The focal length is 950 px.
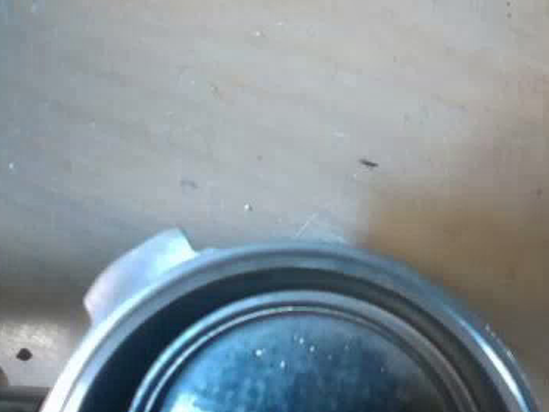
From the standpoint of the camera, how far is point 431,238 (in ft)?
0.766

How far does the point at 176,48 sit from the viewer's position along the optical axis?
0.811 feet

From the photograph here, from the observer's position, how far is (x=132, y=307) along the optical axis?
0.346 feet

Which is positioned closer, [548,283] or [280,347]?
[280,347]

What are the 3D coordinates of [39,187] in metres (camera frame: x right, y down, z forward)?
(-0.062, -0.005, 0.254)

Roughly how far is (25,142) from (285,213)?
0.073 m

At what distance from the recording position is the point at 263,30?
0.797ft

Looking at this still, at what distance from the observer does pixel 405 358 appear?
11.4 cm

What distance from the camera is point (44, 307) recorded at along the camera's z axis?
0.252 metres

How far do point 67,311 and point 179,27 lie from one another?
8.0 cm

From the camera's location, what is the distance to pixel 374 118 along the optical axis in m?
0.237

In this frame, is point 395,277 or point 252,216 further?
point 252,216

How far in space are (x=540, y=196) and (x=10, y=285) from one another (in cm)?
13.9

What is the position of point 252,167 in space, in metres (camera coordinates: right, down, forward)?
(-0.006, -0.010, 0.243)

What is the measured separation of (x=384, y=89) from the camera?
0.237 m

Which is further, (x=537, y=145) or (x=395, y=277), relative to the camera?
(x=537, y=145)

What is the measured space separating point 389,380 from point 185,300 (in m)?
0.027
